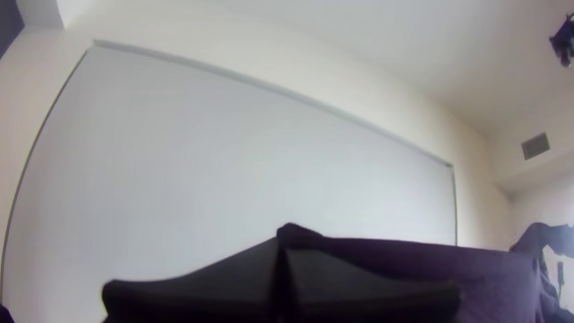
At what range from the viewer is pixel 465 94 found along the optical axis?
48.95 inches

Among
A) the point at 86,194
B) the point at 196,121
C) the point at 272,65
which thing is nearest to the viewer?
the point at 86,194

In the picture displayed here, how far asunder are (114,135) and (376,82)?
1.13 m

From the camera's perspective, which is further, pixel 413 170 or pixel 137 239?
pixel 413 170

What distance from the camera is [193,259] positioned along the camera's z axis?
0.67 metres

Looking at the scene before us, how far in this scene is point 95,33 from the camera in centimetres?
77.7

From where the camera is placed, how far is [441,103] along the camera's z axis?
1.36 metres

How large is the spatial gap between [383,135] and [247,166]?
2.036 feet

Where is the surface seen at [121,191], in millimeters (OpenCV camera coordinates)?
(-483, 83, 655)

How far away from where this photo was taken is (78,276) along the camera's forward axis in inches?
20.36

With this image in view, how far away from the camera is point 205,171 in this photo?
768 mm

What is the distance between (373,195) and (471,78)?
942 mm

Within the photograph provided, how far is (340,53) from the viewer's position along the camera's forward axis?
1.16 m

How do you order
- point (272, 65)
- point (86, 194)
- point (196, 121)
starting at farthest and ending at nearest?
point (272, 65) → point (196, 121) → point (86, 194)

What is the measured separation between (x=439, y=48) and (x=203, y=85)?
1098 mm

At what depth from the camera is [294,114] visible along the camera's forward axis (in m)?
0.95

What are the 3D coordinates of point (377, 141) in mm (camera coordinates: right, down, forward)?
(384, -86, 1064)

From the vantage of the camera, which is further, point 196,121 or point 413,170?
point 413,170

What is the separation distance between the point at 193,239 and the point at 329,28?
3.364 feet

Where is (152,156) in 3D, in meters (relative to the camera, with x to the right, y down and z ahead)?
(-0.408, -0.018, 0.722)

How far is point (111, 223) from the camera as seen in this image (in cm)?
61.2

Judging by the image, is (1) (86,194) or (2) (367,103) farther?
(2) (367,103)

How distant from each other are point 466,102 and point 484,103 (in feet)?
0.48
